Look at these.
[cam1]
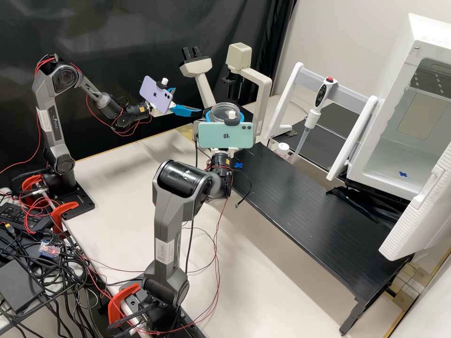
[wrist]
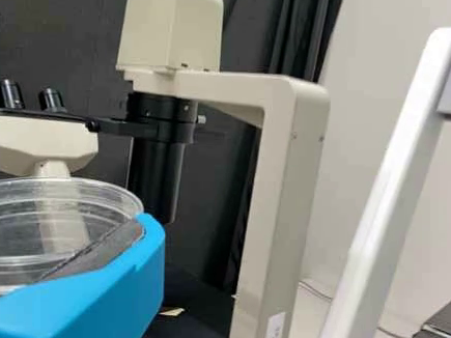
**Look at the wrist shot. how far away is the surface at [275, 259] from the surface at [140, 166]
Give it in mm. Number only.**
144

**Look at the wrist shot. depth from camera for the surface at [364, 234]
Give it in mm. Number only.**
314

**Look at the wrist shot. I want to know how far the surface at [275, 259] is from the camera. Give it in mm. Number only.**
291

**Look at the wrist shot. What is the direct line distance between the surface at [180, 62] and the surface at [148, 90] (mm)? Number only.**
34

